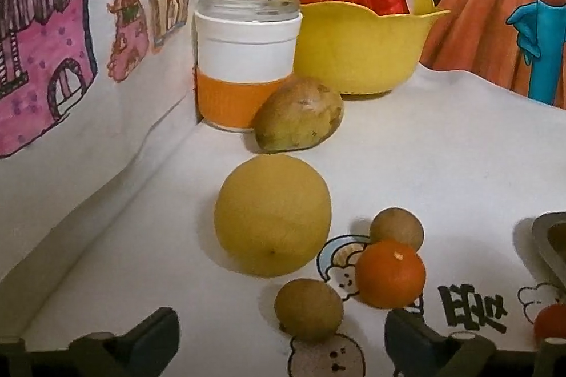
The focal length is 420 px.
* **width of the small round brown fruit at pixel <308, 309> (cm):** 3
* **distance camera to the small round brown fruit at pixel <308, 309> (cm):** 17
